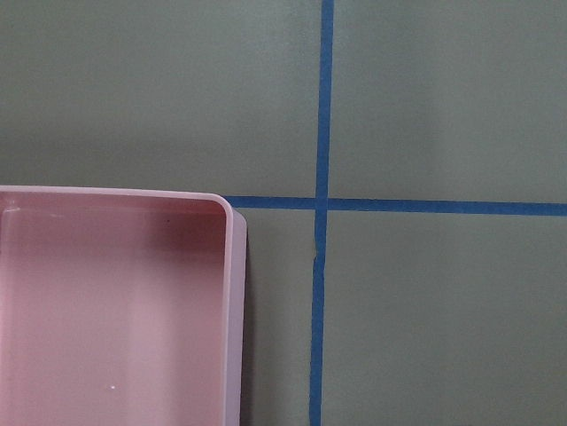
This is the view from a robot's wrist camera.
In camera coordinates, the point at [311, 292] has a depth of 0.349 m.
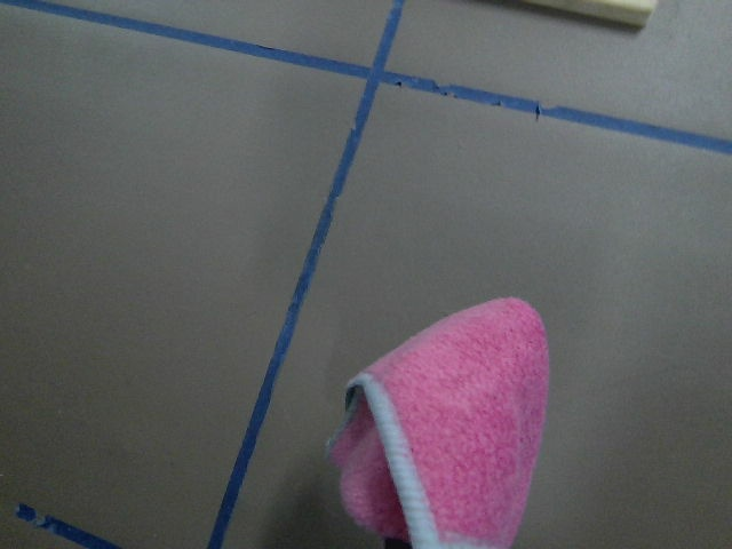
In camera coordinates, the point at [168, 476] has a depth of 0.383 m.
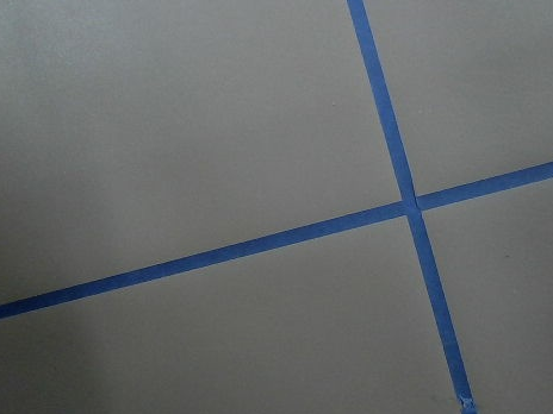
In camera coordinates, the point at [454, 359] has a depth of 0.364 m.
